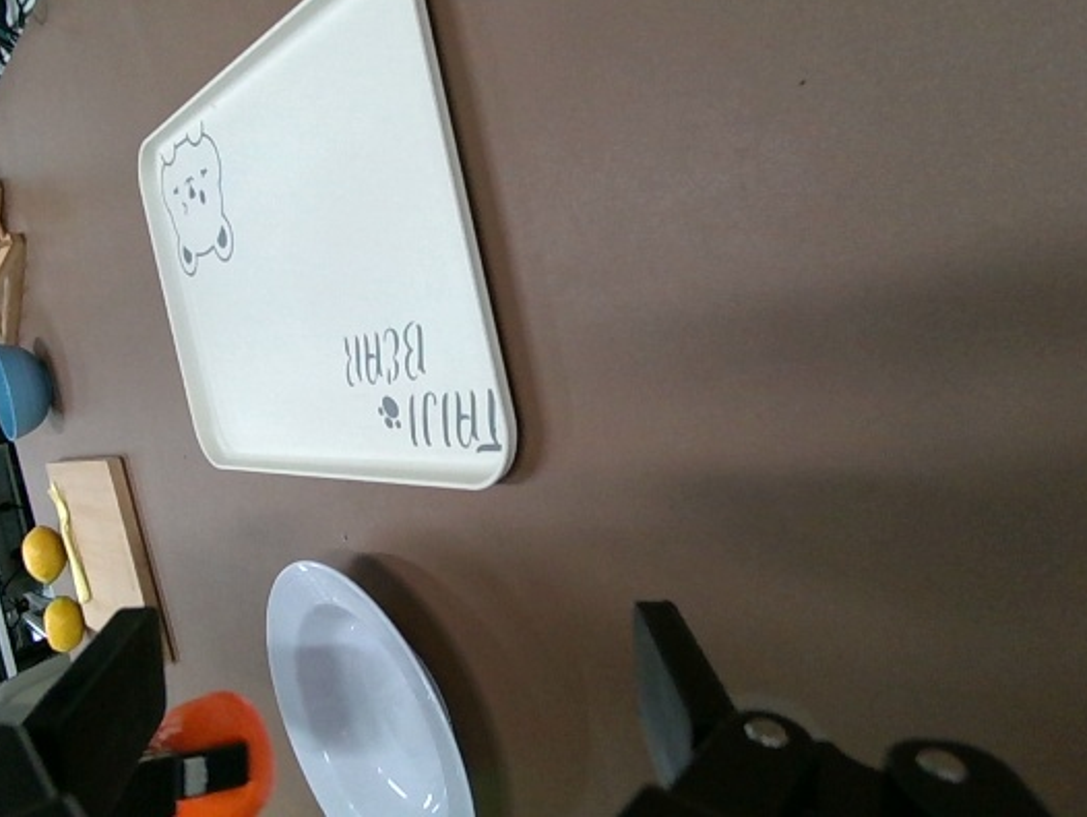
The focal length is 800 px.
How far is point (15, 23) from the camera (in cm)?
89.9
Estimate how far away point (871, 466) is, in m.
0.25
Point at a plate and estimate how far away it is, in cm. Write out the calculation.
Location: (304, 195)
Edge pixels: (268, 32), (365, 478)
Apparent span = √((365 − 268)² + (478 − 32)²) = 456 px
Actual span ≈ 26.7 cm
Depth = focal length × actual span / apparent span = 800 × 26.7 / 456 = 46.8 cm
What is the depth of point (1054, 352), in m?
0.21
